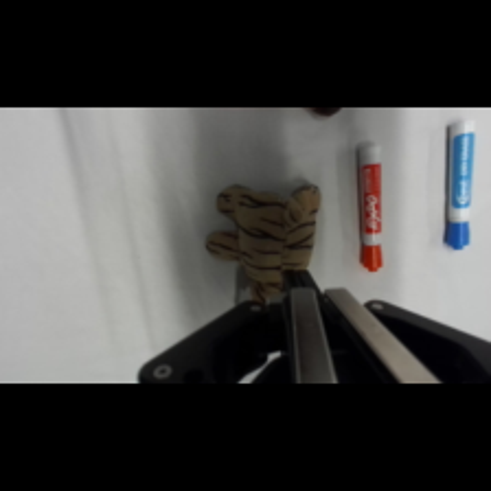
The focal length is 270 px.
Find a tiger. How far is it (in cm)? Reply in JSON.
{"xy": [272, 235], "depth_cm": 20.4}
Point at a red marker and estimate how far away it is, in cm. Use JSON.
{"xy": [369, 154], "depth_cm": 24.4}
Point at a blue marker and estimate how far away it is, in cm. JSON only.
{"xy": [463, 134], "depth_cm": 24.8}
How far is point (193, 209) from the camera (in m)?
0.25
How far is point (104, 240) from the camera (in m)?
0.25
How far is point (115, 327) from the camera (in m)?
0.27
